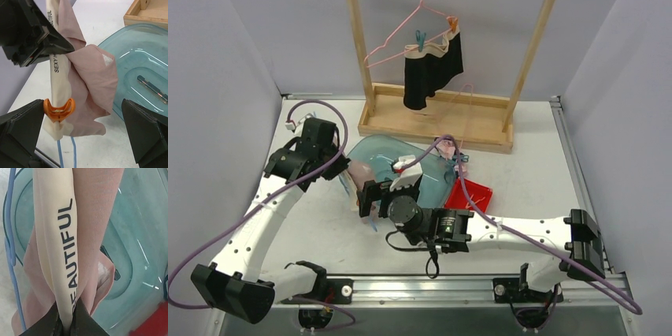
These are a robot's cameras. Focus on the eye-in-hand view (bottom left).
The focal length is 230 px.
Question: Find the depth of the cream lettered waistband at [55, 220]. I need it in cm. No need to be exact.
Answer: about 9 centimetres

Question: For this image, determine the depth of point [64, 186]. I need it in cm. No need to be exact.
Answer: about 9 centimetres

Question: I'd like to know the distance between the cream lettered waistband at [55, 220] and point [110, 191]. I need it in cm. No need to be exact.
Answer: about 4 centimetres

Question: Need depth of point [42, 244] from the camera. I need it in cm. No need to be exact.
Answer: about 10 centimetres

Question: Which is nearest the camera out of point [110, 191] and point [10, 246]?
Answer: point [110, 191]

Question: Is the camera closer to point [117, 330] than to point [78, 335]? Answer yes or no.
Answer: no

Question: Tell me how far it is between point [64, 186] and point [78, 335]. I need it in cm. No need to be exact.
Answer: about 6 centimetres

